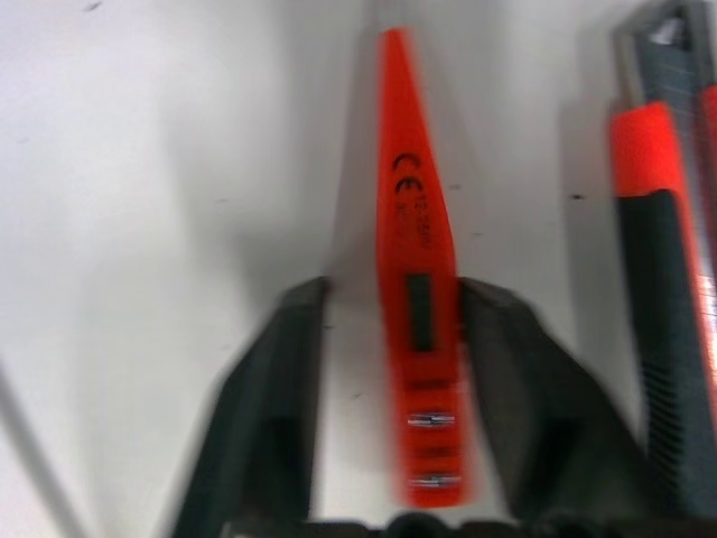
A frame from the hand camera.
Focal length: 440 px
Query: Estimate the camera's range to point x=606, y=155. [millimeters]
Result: 97 millimeters from the camera.
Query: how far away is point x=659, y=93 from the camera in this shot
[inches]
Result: It's roughly 3.4 inches from the lens.
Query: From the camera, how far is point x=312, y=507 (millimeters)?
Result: Looks like 77 millimeters.
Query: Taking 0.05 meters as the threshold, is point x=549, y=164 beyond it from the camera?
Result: Yes.
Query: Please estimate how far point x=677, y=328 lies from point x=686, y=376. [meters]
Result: About 0.010 meters.
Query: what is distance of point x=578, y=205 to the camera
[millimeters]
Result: I'd say 98 millimeters.
